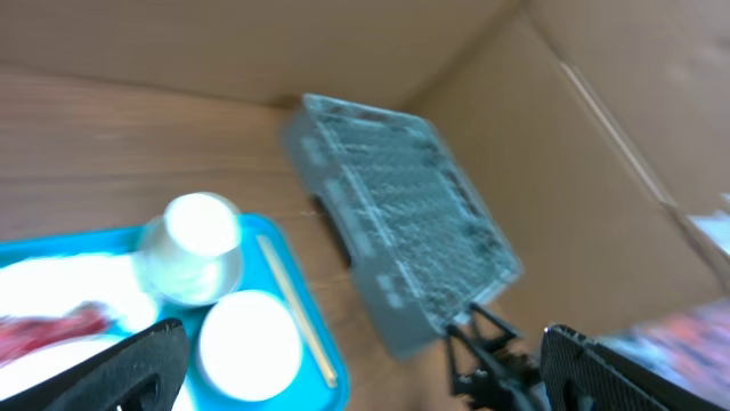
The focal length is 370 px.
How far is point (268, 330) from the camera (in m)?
0.433
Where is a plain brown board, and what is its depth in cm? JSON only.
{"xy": [617, 273], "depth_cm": 82.9}
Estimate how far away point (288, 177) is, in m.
0.675
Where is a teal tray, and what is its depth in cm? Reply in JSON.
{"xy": [107, 240], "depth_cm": 40.2}
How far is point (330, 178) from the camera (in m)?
0.667
